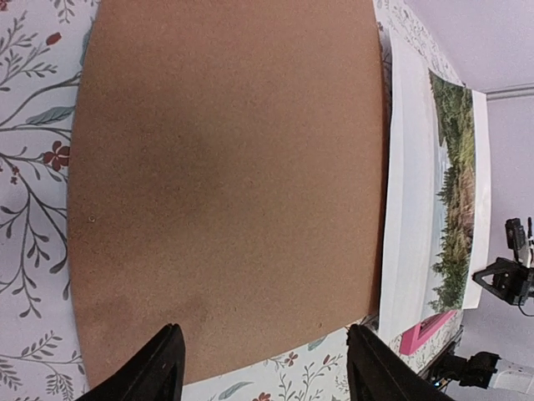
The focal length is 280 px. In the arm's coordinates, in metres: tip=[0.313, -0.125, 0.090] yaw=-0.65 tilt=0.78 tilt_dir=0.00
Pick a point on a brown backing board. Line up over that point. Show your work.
Brown backing board: at (227, 190)
Where the gripper would land: (178, 283)
Offset right in the image ≈ 0.035 m
Offset up in the image ≈ 0.055 m
Image right, in the arm's axes = (cos(yaw), sin(yaw)) = (cos(-0.65), sin(-0.65)) = (0.796, -0.605)
Image up, in the arm's axes = (-sin(yaw), cos(yaw)) = (0.605, 0.796)
Move = offset right * image right + offset up * image up = 0.035 * (0.796, -0.605) + 0.055 * (0.605, 0.796) = (0.061, 0.023) m
New position = tip + move = (0.313, -0.125) + (0.061, 0.023) = (0.374, -0.102) m
Length of the move = sqrt(0.061^2 + 0.023^2) = 0.065 m
Lined up already (within 0.02 m)? 0.065 >= 0.02, so no
